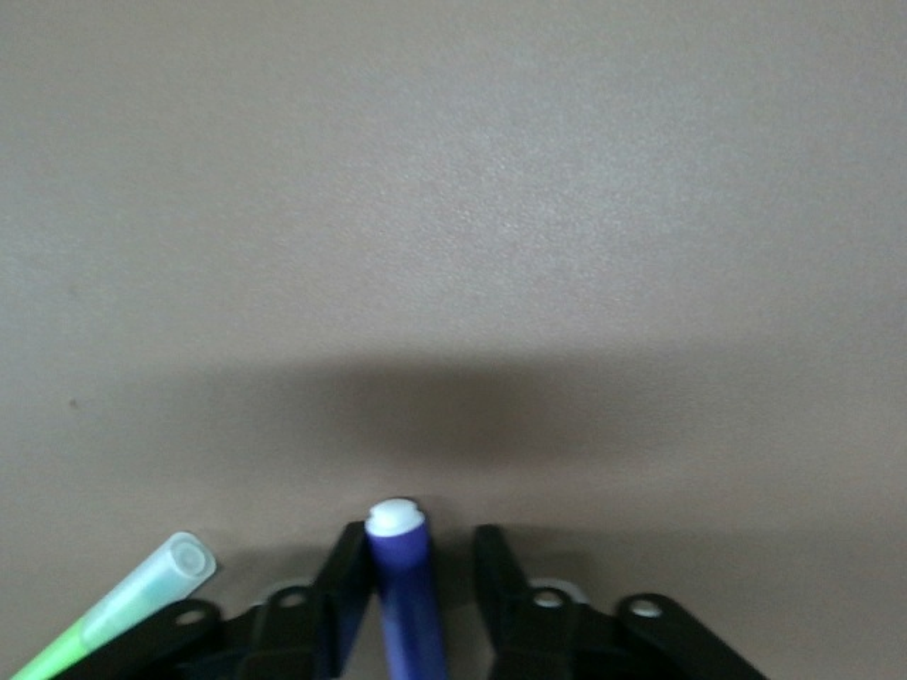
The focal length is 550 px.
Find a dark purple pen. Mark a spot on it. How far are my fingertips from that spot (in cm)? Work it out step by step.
Where the fingertips would meet: at (423, 553), depth ≈ 16.4 cm
Dark purple pen: at (406, 582), depth ≈ 13.9 cm
Forward = object depth − fingertip depth = 13.9 − 16.4 = -2.5 cm
Right of the fingertips ≈ -0.3 cm
Down from the fingertips ≈ -0.2 cm
Total distance = √(forward² + right² + down²) = √((-2.5)² + (-0.3)² + (-0.2)²) = 2.5 cm
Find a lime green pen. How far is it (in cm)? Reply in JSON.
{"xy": [136, 604], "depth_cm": 15.1}
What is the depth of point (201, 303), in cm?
14.9
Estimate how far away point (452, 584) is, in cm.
15.2
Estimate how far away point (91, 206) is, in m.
0.15
